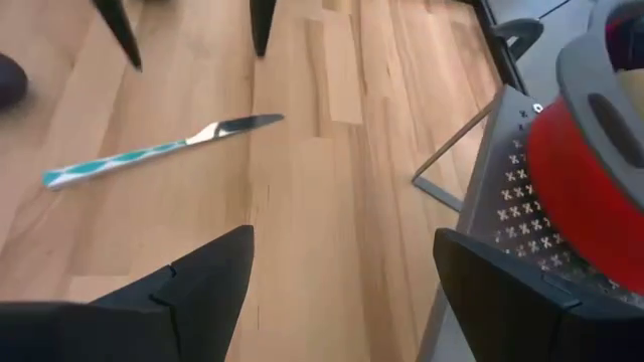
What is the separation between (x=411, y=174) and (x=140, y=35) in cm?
35.4

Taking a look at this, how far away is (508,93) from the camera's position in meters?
0.25

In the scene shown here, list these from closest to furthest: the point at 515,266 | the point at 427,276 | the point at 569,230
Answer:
1. the point at 515,266
2. the point at 569,230
3. the point at 427,276

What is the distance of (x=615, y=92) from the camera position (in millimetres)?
139

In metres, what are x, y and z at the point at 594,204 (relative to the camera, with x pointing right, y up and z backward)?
(0.140, -0.011, -0.164)

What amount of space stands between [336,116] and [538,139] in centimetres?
23.4

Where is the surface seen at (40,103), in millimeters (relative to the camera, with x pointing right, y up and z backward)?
(-267, 77, -310)

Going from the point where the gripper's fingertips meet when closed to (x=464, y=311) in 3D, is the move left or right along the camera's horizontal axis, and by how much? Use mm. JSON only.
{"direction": "right", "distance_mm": 29}

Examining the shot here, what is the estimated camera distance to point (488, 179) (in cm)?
20.7

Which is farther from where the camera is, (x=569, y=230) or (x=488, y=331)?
(x=569, y=230)

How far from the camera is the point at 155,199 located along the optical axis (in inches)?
11.74

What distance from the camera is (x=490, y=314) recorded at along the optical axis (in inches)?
3.04

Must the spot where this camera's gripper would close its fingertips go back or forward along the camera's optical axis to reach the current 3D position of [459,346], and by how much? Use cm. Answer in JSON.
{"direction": "forward", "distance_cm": 4.6}

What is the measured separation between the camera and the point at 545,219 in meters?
0.20

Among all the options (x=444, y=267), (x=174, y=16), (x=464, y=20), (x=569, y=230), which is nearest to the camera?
(x=444, y=267)

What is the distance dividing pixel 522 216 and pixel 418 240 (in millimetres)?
157

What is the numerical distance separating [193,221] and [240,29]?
26.3 centimetres

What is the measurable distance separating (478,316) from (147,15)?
0.46 metres

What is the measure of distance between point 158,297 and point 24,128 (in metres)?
0.34

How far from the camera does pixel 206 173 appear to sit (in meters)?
0.32

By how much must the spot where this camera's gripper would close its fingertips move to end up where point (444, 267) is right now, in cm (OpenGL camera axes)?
(2.8, -0.7, 0.9)

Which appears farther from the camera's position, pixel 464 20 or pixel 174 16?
pixel 464 20

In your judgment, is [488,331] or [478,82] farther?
[478,82]

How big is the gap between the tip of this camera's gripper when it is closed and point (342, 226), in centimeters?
22.7

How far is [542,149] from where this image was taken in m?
0.19

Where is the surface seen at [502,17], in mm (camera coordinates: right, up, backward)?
(325, 294, -574)

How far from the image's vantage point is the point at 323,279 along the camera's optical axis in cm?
30.6
